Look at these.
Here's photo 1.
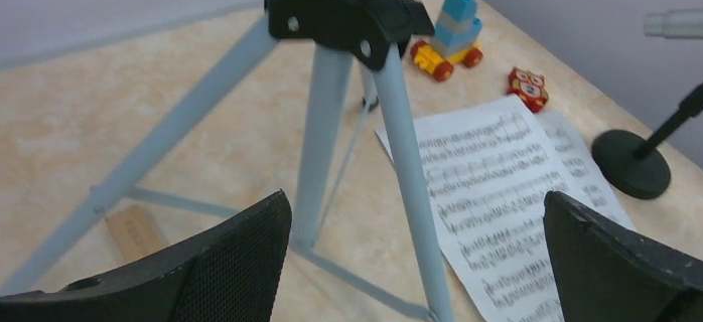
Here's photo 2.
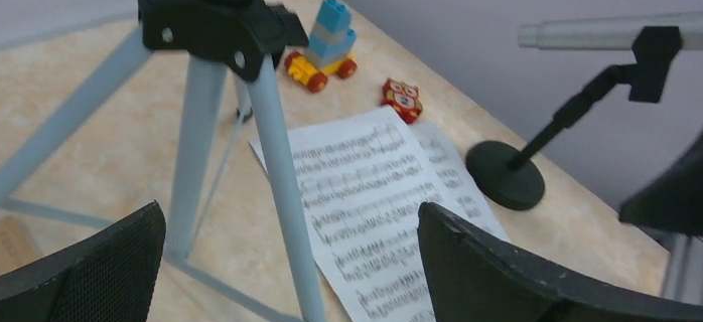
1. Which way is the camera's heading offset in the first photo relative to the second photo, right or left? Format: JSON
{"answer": "left"}
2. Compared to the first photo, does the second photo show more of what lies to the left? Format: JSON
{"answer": "no"}
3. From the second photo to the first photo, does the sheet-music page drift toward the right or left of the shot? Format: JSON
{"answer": "right"}
